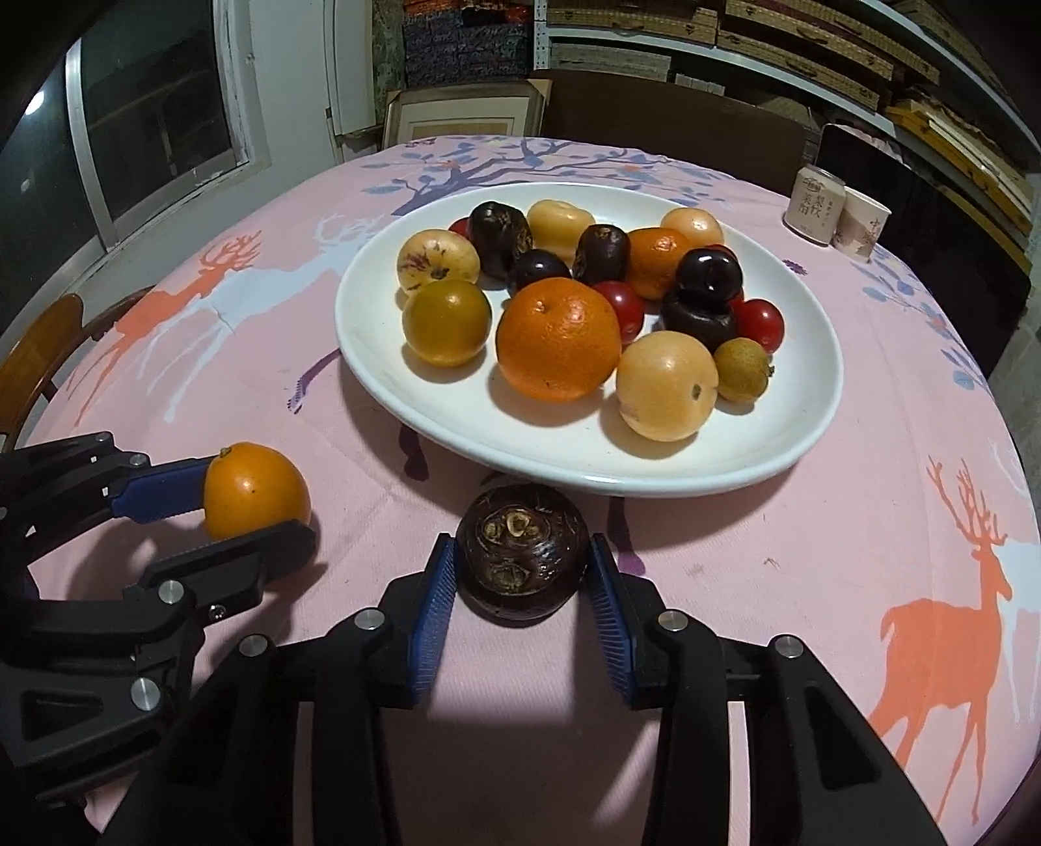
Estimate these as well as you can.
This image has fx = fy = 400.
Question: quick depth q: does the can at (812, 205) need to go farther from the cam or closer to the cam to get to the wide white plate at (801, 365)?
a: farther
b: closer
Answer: b: closer

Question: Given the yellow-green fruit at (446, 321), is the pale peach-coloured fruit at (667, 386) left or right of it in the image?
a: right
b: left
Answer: a: right

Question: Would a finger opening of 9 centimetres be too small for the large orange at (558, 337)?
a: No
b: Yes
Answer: a: No

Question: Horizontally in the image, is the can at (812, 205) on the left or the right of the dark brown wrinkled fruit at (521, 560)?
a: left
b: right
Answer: b: right

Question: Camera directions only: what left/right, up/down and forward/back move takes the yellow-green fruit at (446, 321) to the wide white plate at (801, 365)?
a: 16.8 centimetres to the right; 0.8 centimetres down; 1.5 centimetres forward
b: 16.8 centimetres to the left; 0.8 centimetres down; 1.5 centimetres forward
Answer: a: 16.8 centimetres to the right; 0.8 centimetres down; 1.5 centimetres forward

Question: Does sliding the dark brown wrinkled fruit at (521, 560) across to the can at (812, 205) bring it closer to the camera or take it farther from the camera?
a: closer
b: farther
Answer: b: farther

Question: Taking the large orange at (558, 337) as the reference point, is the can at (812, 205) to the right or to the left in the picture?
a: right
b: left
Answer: a: right

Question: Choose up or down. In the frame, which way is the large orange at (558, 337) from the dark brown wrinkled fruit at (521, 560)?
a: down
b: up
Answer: b: up

